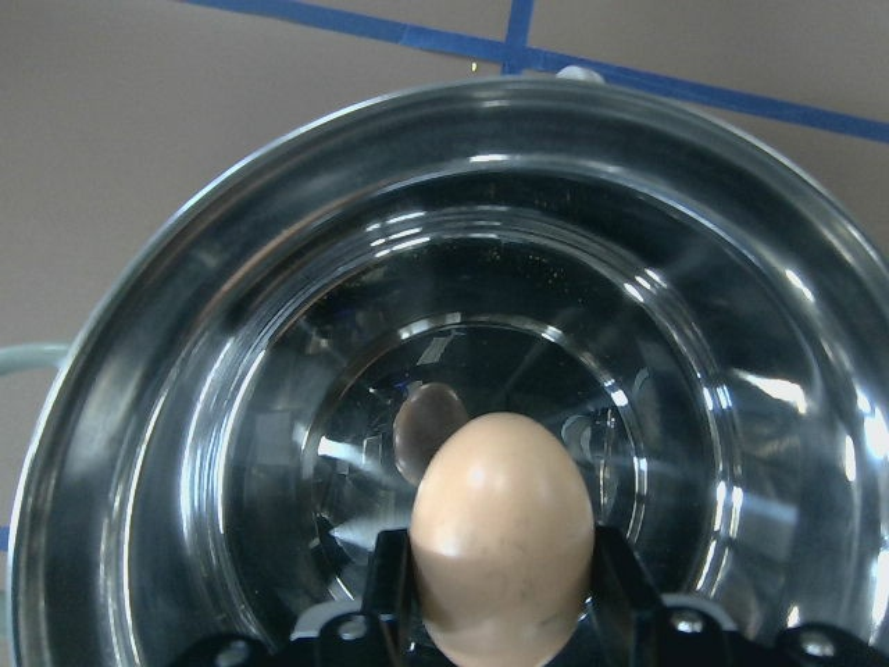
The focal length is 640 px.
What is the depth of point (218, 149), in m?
0.273
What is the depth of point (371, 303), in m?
0.229
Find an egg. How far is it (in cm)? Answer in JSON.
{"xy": [502, 520], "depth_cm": 13.7}
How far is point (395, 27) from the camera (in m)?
0.282
